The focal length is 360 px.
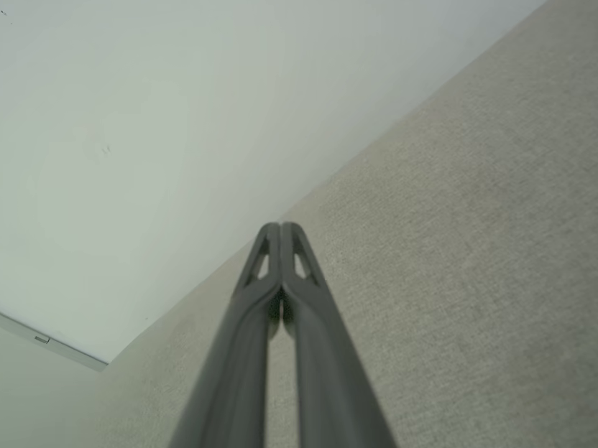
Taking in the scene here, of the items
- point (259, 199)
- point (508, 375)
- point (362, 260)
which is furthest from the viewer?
point (259, 199)

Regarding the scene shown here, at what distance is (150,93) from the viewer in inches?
22.53

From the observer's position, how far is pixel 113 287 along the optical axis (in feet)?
2.696

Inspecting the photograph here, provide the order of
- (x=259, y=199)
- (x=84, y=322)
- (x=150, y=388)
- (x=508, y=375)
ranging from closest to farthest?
(x=508, y=375)
(x=150, y=388)
(x=259, y=199)
(x=84, y=322)

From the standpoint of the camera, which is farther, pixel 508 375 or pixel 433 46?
pixel 433 46

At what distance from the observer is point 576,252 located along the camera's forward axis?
17.9cm

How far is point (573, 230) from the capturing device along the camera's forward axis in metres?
0.186

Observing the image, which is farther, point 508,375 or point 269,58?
point 269,58

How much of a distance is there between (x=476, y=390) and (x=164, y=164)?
61.1 centimetres

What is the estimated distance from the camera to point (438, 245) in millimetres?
243

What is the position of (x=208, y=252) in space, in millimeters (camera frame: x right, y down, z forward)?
(-198, 61, 763)

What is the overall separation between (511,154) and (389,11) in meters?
0.388

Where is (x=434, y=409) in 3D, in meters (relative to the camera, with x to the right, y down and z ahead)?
(0.068, 0.094, 0.183)

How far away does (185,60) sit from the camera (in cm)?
54.7

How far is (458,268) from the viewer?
0.220 metres

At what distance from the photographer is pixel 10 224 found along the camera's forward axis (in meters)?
0.709

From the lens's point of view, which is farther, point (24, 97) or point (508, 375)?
point (24, 97)

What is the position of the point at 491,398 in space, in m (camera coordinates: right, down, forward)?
(0.089, 0.081, 0.168)

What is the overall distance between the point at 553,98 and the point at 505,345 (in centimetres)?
18.5

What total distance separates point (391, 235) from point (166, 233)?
573mm

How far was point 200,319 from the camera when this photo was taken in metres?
0.457

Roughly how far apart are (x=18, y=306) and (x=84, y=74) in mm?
667

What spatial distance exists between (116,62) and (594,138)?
61.6 cm
